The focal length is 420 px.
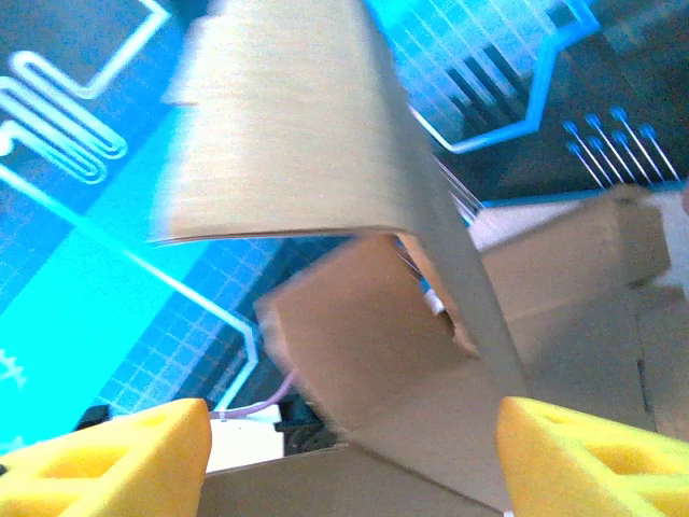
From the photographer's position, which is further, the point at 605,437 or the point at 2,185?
the point at 2,185

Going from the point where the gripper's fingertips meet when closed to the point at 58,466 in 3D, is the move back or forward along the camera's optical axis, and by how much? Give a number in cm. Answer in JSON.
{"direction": "back", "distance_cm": 2.5}

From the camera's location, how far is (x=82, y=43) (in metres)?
0.677

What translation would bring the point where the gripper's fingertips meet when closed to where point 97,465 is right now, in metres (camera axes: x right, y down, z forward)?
(-0.045, 0.001, -0.019)

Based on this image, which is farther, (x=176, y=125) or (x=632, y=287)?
(x=176, y=125)

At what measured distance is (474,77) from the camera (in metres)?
0.645

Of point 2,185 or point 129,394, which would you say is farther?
point 129,394

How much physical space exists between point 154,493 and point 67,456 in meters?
0.016

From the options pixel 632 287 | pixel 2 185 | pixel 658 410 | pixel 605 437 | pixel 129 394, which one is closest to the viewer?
pixel 605 437

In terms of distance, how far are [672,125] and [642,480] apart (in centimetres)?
61.5

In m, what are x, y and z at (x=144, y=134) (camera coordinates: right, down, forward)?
(-0.347, -0.222, 0.721)

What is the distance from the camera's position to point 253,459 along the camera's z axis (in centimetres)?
41.9

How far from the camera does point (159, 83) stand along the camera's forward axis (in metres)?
0.725

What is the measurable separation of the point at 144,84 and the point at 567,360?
0.780 m

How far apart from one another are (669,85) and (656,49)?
0.163 feet

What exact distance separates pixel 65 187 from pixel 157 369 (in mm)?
344

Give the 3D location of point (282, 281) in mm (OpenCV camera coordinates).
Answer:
(-124, 37, 827)

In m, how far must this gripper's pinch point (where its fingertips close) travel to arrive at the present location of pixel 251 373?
0.765

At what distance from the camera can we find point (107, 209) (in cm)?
70.7

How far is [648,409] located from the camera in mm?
420

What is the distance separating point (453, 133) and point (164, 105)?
20.67 inches

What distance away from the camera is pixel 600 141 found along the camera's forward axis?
0.601m

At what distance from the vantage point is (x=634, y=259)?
1.732ft

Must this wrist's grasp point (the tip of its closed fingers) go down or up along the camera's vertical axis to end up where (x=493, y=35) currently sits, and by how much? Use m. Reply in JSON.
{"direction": "up", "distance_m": 0.340}

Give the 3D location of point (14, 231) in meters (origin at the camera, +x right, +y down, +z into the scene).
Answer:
(-0.525, -0.050, 0.660)

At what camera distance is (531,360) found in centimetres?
56.8

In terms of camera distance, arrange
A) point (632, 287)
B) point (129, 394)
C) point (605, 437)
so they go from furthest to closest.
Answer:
point (129, 394), point (632, 287), point (605, 437)
